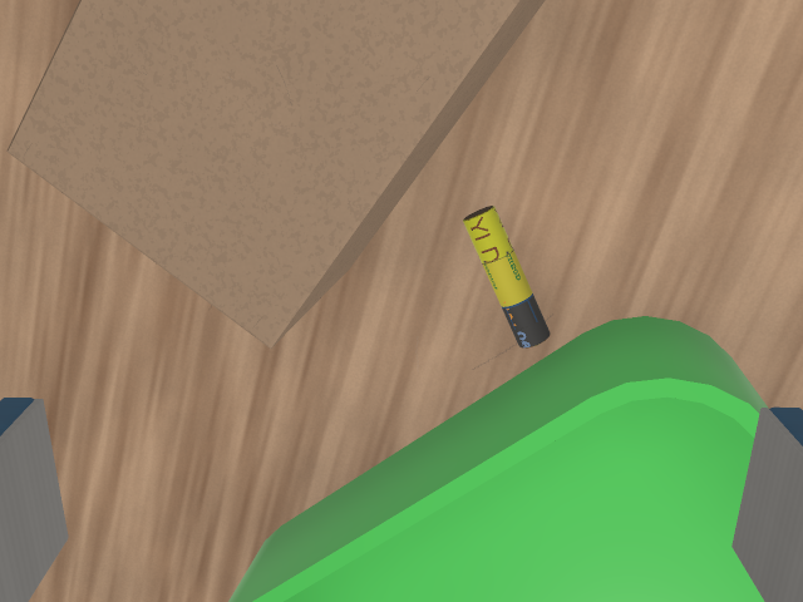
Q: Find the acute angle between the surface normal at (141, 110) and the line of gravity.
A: 0 degrees
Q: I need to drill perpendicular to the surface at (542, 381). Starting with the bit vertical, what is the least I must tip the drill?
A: 90 degrees
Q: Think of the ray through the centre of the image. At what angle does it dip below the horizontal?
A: 70 degrees
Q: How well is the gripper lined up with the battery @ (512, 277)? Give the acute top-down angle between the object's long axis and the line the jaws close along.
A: 64 degrees
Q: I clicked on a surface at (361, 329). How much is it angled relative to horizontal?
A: 0 degrees
